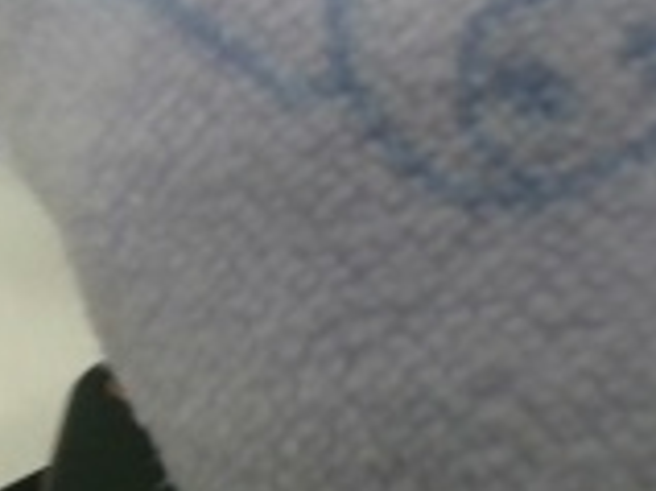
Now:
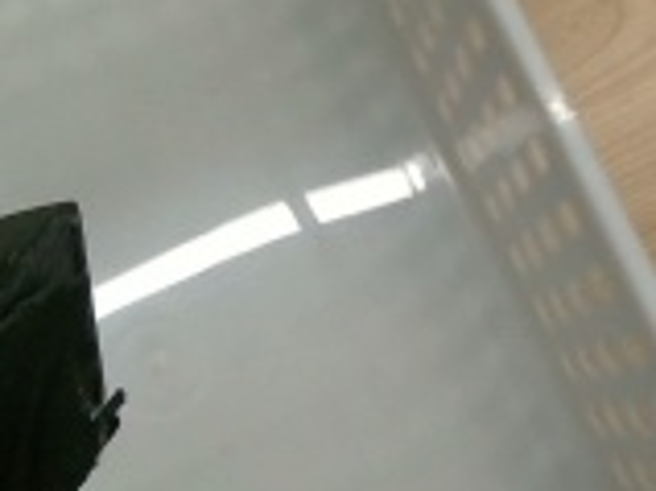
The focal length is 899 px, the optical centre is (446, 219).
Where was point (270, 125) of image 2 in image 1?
out of view
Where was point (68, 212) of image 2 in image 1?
on the gripper
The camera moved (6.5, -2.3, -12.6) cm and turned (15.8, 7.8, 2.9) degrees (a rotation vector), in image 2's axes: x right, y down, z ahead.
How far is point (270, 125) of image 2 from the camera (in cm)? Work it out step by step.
In image 1: out of view, so can't triangulate
Estimated depth: about 25.3 cm
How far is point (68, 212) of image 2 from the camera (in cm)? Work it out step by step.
In image 1: it moves with the camera, so can't triangulate
Estimated depth: about 8.6 cm
